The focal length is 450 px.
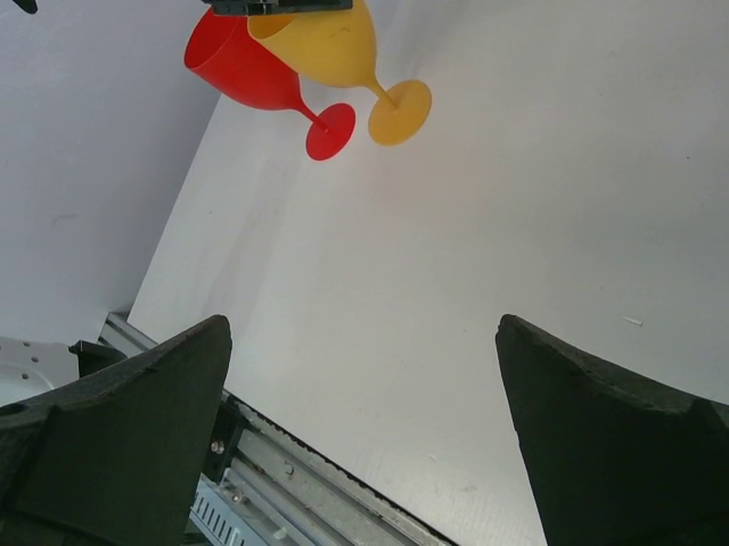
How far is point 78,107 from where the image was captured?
2.080ft

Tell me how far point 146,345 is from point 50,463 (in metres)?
0.622

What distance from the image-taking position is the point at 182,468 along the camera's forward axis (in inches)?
4.32

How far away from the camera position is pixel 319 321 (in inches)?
17.23

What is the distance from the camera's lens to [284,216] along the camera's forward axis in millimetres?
524

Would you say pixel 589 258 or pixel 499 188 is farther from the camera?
pixel 499 188

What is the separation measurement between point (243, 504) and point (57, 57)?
0.631 meters

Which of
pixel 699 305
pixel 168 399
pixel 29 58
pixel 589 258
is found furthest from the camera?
pixel 29 58

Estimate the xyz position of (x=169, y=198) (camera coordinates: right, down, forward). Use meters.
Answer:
(-0.339, -0.126, 0.754)

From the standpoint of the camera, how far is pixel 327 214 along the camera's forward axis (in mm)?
478

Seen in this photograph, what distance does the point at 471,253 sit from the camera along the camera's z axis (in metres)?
0.361

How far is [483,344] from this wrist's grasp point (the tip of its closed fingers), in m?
0.205

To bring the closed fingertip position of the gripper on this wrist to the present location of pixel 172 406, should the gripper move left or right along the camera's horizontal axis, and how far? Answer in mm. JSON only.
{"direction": "left", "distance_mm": 44}

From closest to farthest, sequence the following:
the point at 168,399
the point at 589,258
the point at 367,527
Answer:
the point at 168,399 < the point at 589,258 < the point at 367,527

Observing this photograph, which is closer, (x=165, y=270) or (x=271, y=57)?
(x=271, y=57)

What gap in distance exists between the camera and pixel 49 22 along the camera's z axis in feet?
1.948

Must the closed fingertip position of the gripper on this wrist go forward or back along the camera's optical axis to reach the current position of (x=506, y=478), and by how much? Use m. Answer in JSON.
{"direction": "forward", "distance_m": 0.144}

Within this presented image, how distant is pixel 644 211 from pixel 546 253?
0.067m

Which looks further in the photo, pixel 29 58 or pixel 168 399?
pixel 29 58

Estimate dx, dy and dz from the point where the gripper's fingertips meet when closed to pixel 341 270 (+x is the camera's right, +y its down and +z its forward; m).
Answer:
(-0.025, -0.019, 0.292)

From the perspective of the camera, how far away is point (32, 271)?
63.4cm

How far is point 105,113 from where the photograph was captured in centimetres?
66.0

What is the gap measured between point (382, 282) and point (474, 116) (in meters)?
0.172

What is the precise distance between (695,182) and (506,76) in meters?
0.184

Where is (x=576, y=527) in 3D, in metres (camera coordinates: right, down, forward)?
(0.045, 0.055, 0.095)

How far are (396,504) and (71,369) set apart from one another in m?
0.307

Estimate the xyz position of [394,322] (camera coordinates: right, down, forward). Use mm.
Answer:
(23, 43, 385)
